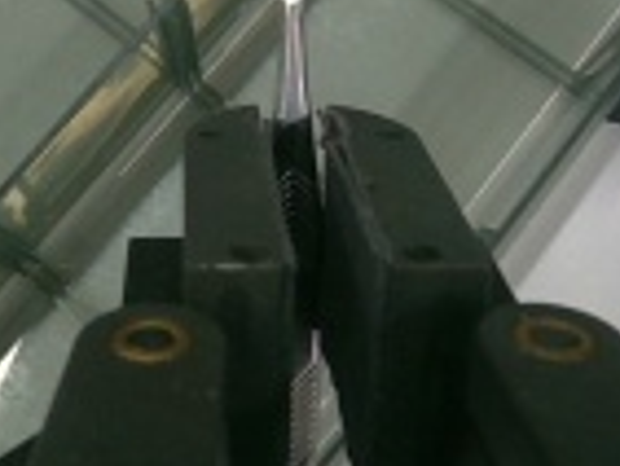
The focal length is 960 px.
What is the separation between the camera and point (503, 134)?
0.194 metres

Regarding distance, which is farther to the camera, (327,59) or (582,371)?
(327,59)

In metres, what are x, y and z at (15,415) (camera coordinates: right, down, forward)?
(-0.056, 0.034, 0.181)

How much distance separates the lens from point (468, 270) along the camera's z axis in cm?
7.6

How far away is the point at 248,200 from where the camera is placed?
86 millimetres

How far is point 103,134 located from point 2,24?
0.132 feet

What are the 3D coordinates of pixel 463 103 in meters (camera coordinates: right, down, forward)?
(0.031, -0.027, 0.195)

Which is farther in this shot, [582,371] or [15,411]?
[15,411]

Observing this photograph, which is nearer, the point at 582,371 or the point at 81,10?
the point at 582,371

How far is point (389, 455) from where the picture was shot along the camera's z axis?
7.9 cm

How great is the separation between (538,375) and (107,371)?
0.096 feet

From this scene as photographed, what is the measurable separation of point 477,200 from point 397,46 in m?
0.035

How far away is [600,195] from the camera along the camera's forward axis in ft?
0.641

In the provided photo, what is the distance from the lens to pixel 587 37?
198mm

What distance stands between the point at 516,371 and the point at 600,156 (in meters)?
0.139

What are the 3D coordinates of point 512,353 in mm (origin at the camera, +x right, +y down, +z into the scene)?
(14, 8, 70)

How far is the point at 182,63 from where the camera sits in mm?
181

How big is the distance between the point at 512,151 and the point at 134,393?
0.143 m

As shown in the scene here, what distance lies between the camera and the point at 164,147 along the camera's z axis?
18.9cm

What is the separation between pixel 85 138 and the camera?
169 millimetres

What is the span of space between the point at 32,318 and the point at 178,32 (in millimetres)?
63
